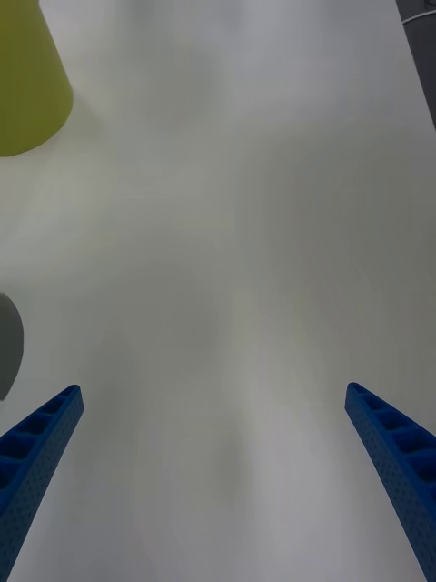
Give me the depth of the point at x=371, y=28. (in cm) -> about 47.5 centimetres
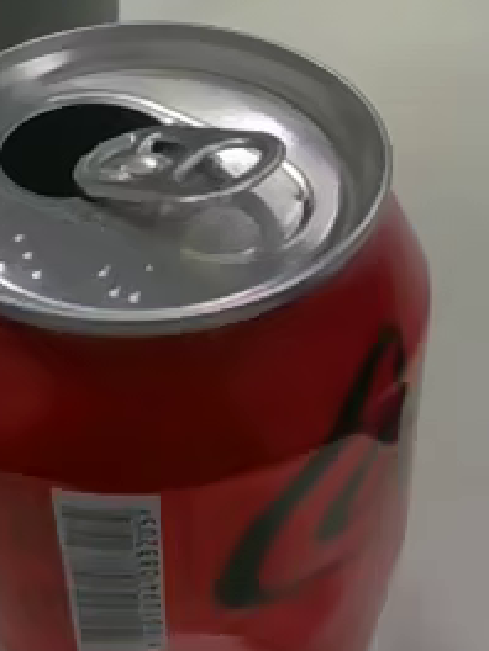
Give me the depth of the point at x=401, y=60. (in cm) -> about 34.9 centimetres
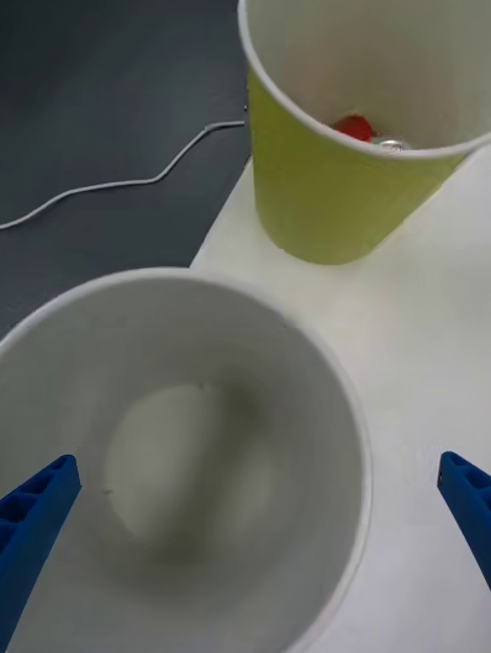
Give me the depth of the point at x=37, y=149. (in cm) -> about 145.1 centimetres
